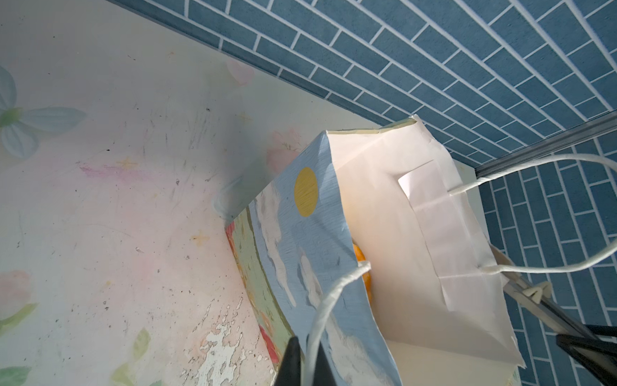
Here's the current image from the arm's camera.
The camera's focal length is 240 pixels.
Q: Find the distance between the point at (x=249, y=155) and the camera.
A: 42.4 cm
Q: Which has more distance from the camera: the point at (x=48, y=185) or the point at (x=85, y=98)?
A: The point at (x=85, y=98)
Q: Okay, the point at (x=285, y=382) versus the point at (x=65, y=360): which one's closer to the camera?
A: The point at (x=285, y=382)
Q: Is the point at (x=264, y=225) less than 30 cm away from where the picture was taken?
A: Yes
